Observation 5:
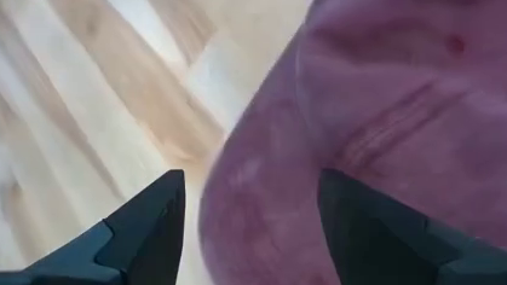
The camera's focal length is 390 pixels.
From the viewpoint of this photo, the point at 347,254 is 3.6 inches away.
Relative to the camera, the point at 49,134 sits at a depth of 12.1 inches.
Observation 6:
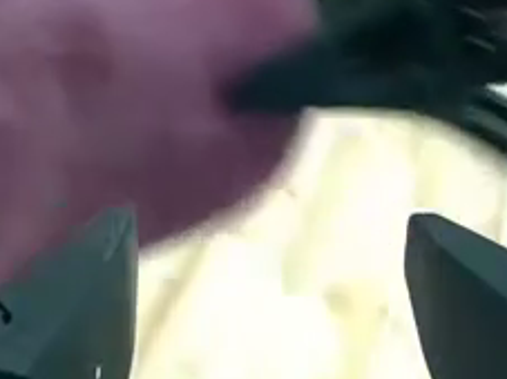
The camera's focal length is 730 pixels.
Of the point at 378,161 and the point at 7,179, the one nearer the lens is the point at 7,179.
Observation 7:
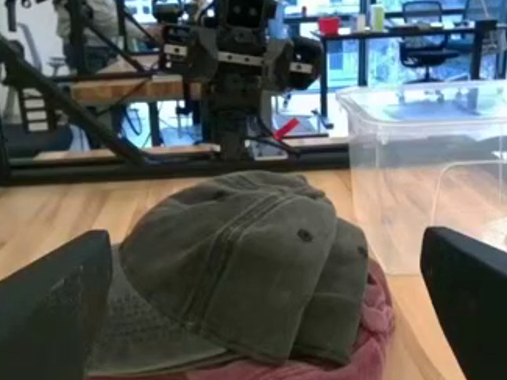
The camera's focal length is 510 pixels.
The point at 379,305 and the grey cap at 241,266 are 3.9 inches apart.
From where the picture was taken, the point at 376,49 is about 171.2 inches away.
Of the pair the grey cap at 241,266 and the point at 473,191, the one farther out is the point at 473,191.
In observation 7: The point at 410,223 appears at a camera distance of 18.1 inches.
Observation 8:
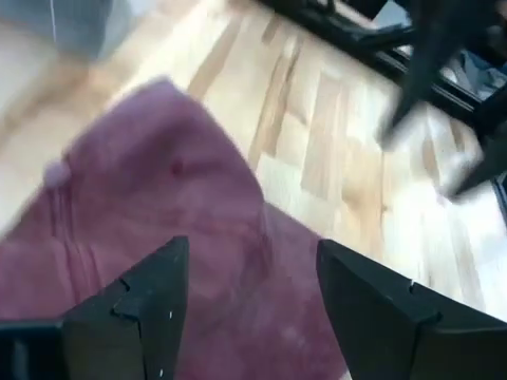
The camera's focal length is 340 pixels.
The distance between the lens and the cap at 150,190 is 7.4 inches.
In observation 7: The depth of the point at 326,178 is 28.9 inches.
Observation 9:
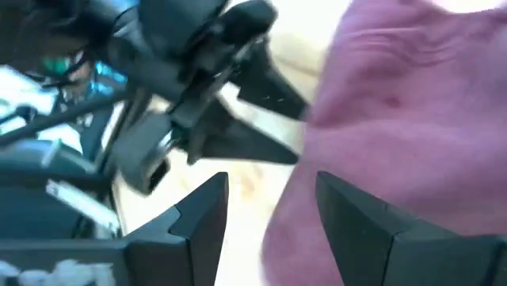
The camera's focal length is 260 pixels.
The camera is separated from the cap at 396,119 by 6.3 inches.
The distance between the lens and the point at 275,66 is 10.7 inches.
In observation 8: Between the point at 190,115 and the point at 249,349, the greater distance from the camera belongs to the point at 190,115.
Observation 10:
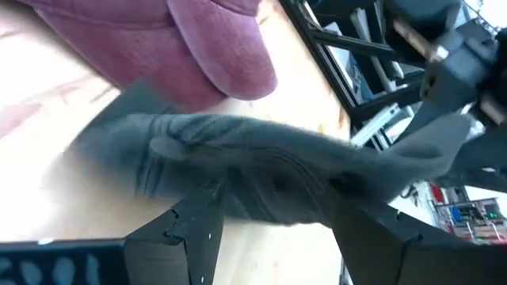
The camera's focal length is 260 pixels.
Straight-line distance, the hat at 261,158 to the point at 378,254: 2.3 inches.
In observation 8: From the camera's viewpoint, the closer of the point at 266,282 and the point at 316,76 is the point at 266,282.
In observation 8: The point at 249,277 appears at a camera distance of 7.3 inches.
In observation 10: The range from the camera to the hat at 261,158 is 4.5 inches.
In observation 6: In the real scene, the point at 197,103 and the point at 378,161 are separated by 17.0 inches, point to point.
